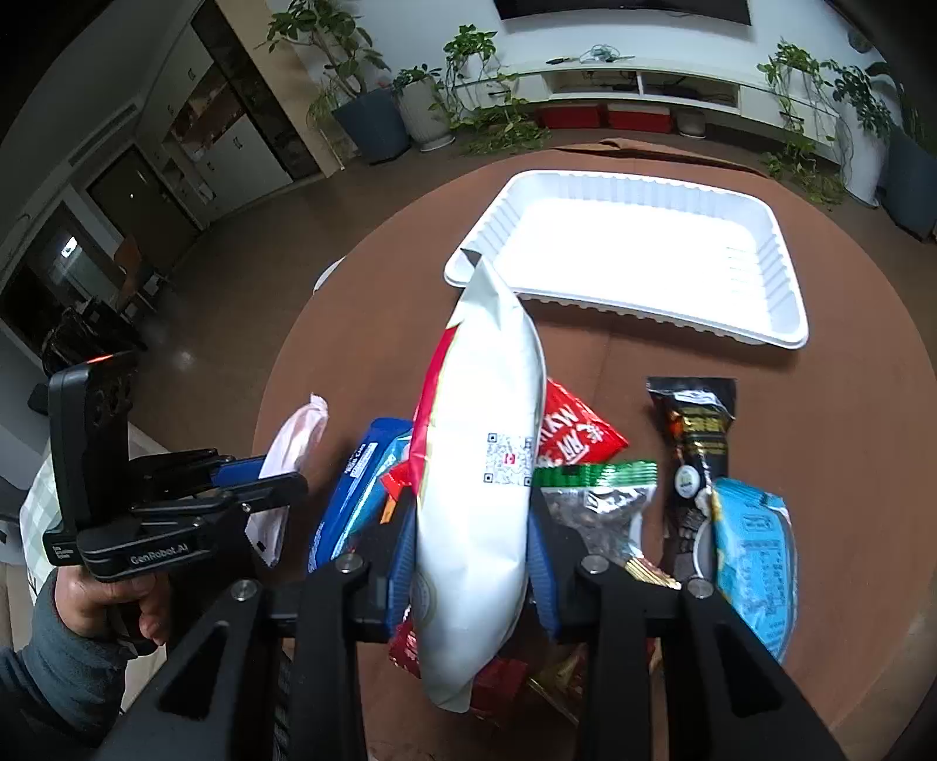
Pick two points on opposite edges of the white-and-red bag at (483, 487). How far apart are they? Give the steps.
Real size ~ 3.1 cm
Edges: (419, 481), (529, 492)
Size in pixels = sqrt((529 - 419)**2 + (492 - 481)**2) = 111 px
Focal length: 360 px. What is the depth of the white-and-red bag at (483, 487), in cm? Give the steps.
Distance = focal length * real size / size in pixels = 360 * 3.1 / 111 = 10.1 cm
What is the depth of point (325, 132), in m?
2.135
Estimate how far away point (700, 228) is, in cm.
26.8
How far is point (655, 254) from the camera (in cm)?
26.8
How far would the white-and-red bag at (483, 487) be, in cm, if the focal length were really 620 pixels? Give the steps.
Distance = focal length * real size / size in pixels = 620 * 3.1 / 111 = 17.3 cm
